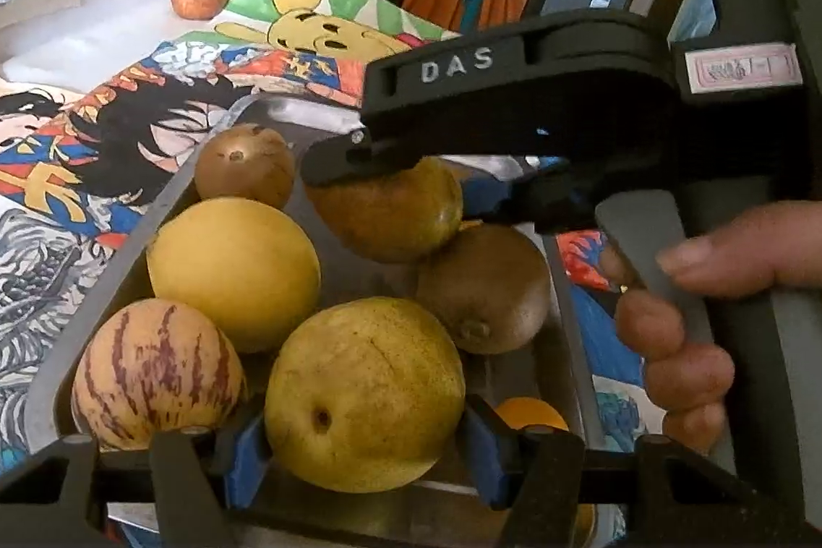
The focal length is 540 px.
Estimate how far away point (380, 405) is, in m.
0.117
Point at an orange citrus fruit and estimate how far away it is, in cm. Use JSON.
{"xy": [531, 412], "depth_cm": 17.8}
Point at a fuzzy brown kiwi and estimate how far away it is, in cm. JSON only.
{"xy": [482, 288], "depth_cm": 21.0}
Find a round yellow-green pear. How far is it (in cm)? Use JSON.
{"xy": [365, 392], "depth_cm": 11.8}
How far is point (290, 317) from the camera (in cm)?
18.2
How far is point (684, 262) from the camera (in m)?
0.124
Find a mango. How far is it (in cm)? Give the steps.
Position in the image: (390, 208)
Opposite edges: (326, 225), (463, 203)
Size in pixels = √((463 - 326)² + (225 - 203)²) = 139 px
Real size ≈ 5.6 cm
Distance = focal length × real size / size in pixels = 540 × 5.6 / 139 = 21.8 cm
